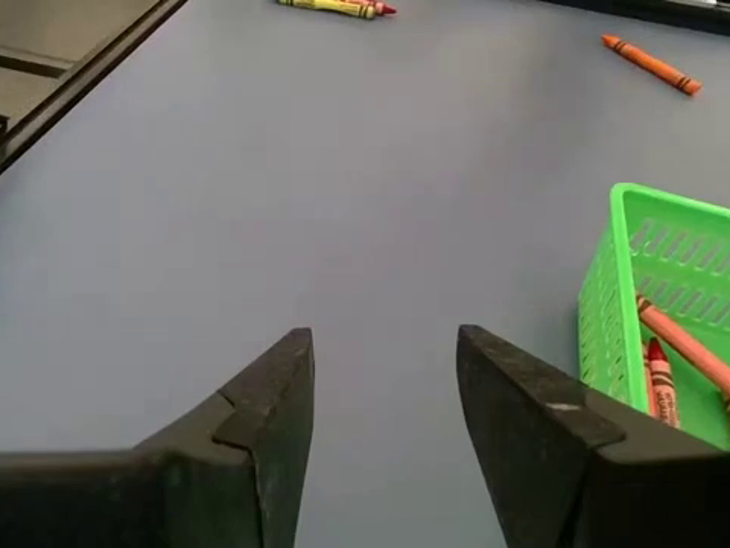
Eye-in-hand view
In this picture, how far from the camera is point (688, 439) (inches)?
Approx. 2.5 in
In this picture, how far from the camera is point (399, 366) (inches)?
Approx. 8.0 in
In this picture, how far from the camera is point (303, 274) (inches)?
Approx. 8.9 in
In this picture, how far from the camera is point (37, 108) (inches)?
Approx. 10.9 in
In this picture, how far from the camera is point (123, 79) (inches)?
Approx. 12.1 in
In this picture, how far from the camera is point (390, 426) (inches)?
Approx. 7.3 in
